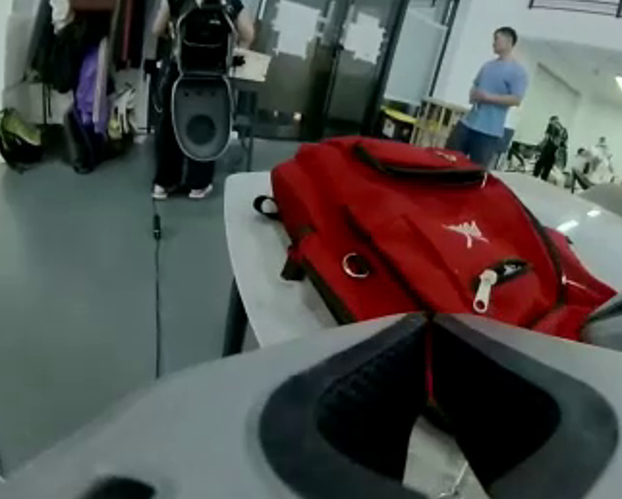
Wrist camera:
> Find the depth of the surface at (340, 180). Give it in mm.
About 318 millimetres from the camera.
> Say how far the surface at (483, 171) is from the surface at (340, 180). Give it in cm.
Best guess: 20.3 centimetres.
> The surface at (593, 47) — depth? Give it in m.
The camera is 2.029 metres from the surface at (593, 47).
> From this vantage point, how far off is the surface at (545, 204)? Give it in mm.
649 millimetres or so.
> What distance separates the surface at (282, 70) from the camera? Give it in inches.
111.2 inches from the camera.
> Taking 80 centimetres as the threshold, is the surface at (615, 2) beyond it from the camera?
Yes.
